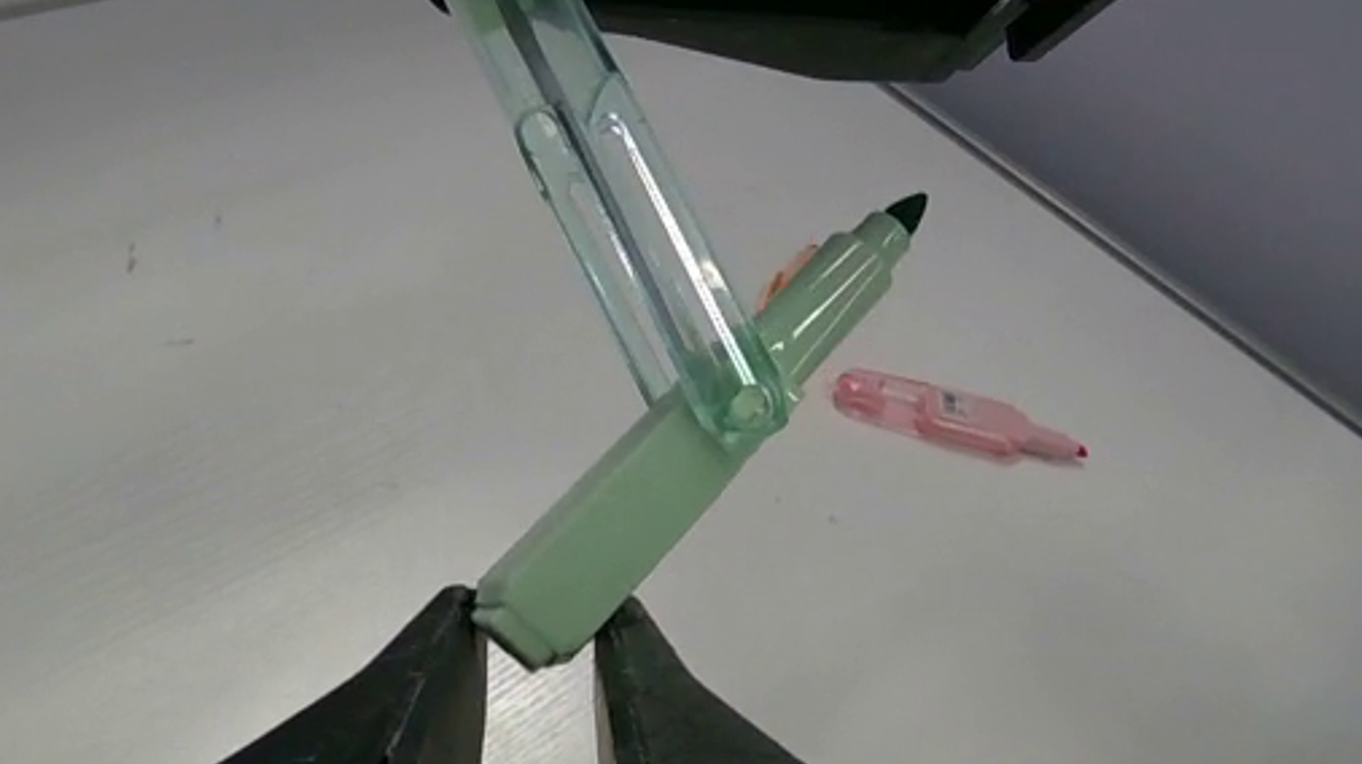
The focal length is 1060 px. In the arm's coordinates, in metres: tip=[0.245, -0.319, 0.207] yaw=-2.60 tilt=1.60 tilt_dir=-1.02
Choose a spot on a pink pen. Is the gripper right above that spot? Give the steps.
Pink pen: pixel (951, 415)
Spot straight below the gripper: (539, 611)
Error right in the picture ~ 0.206 m
Error up in the picture ~ 0.243 m
Picture right, in the arm's axes = (cos(yaw), sin(yaw)) = (cos(-2.60), sin(-2.60)) = (-0.857, -0.516)
Picture up, in the arm's axes = (-sin(yaw), cos(yaw)) = (0.516, -0.857)
Move = error right * picture right + error up * picture up = 0.206 * (-0.857, -0.516) + 0.243 * (0.516, -0.857) = (-0.051, -0.315) m
Target = tip + move = (0.245, -0.319) + (-0.051, -0.315) = (0.194, -0.634) m
Length of the move = sqrt((-0.051)**2 + (-0.315)**2) = 0.319 m
Lined up (within 0.02 m)? 0.319 >= 0.02, so no
